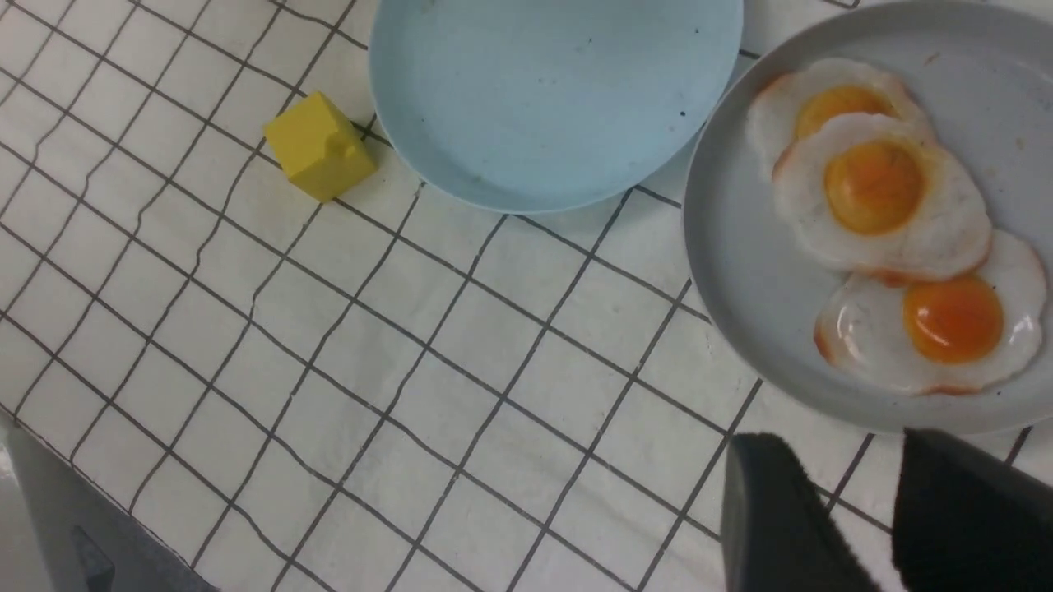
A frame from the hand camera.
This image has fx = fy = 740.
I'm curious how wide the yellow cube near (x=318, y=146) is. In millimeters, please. 42 millimeters
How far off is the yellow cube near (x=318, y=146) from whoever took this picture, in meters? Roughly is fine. 0.37 meters
